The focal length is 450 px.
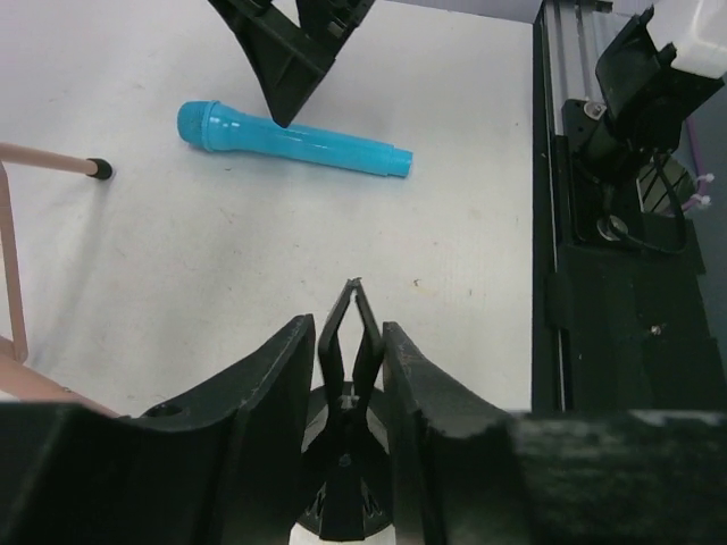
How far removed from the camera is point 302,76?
0.296m

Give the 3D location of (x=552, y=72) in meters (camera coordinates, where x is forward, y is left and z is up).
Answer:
(0.545, -0.236, 0.253)

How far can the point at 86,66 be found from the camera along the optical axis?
0.511m

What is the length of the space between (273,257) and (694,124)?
50.8 centimetres

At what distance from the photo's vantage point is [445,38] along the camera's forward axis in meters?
0.562

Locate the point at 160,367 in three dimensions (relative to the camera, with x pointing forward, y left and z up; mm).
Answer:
(359, 162, -72)

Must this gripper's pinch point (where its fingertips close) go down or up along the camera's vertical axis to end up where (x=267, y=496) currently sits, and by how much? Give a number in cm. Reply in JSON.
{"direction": "down", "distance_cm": 2.4}

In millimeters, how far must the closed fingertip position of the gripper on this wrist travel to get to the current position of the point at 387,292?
250

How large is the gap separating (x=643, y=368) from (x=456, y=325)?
0.161 meters

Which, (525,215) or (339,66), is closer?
(525,215)

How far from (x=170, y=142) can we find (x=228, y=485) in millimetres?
476

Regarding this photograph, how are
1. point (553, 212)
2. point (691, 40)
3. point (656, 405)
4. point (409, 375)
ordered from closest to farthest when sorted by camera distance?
point (409, 375)
point (691, 40)
point (656, 405)
point (553, 212)

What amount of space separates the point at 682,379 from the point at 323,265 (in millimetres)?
321

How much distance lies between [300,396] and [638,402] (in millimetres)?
350

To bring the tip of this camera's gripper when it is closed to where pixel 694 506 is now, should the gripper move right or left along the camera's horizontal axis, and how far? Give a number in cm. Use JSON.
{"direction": "right", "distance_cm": 2.7}

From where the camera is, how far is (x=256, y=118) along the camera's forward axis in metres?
0.438

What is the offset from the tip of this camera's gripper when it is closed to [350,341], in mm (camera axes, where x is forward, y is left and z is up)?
(227, 4, -36)

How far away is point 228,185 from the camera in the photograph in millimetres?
443

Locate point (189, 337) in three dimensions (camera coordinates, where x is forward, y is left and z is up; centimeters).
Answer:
(37.1, 14.3, -5.0)

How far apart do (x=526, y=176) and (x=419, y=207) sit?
12.3 centimetres

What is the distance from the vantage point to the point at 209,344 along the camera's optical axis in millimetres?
369

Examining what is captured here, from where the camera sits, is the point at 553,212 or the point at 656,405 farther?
the point at 553,212

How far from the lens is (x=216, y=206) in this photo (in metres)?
0.432

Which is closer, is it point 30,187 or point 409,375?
point 409,375

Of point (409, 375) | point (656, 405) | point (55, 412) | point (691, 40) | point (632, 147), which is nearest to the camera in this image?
point (55, 412)

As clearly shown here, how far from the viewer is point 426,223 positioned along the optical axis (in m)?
0.433

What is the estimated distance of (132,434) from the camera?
0.041 meters
